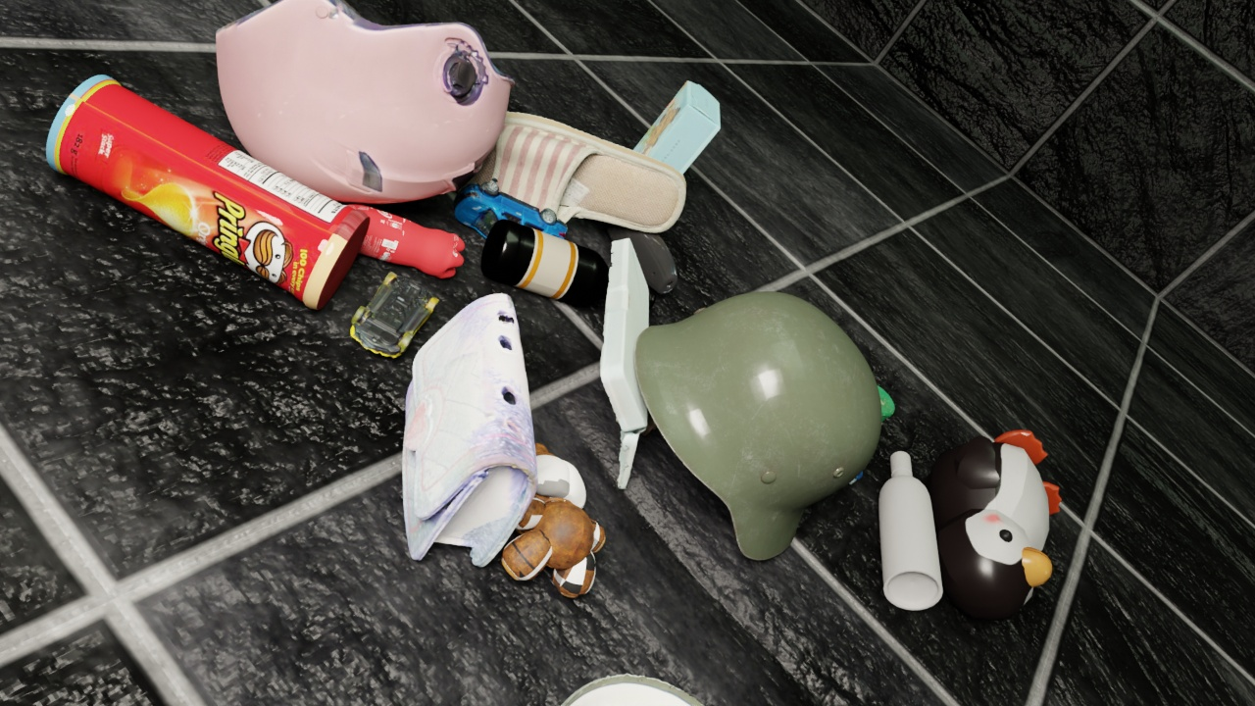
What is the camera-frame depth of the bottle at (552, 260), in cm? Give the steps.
Edge pixels: (483, 246), (607, 284)
True span across the line of sight ≈ 13.0 cm
Span in pixels = sqrt((607 - 483)^2 + (284 - 246)^2) = 130 px
Focal length ≈ 900 px
Depth = focal length * true span / span in pixels = 900 * 13.0 / 130 = 90.0 cm
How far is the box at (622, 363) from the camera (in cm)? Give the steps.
Edge pixels: (625, 237), (623, 489)
True span across the line of sight ≈ 21.9 cm
Span in pixels = sqrt((625 - 623)^2 + (489 - 237)^2) = 252 px
Depth = focal length * true span / span in pixels = 900 * 21.9 / 252 = 78.2 cm
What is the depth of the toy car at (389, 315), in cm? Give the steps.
Edge pixels: (414, 284), (367, 350)
True span across the line of sight ≈ 6.7 cm
Span in pixels = sqrt((414 - 367)^2 + (350 - 284)^2) = 81 px
Depth = focal length * true span / span in pixels = 900 * 6.7 / 81 = 74.4 cm
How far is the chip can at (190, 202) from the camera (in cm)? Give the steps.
Edge pixels: (57, 111), (350, 267)
True span across the line of sight ≈ 25.4 cm
Span in pixels = sqrt((350 - 57)^2 + (267 - 111)^2) = 332 px
Depth = focal length * true span / span in pixels = 900 * 25.4 / 332 = 68.9 cm
